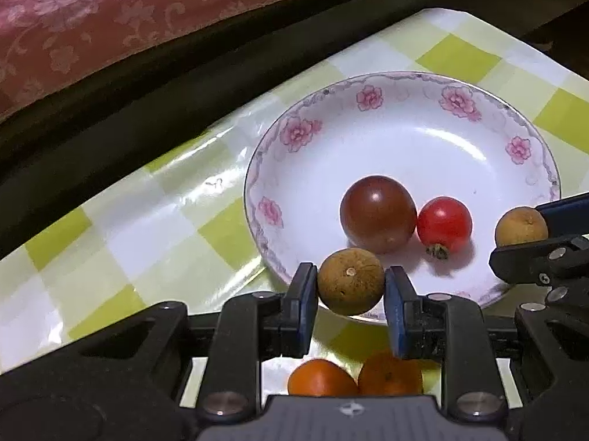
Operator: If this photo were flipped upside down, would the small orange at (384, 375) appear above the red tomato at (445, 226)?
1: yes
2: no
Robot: 1
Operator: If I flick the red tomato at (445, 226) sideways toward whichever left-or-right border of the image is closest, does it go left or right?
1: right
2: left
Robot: 1
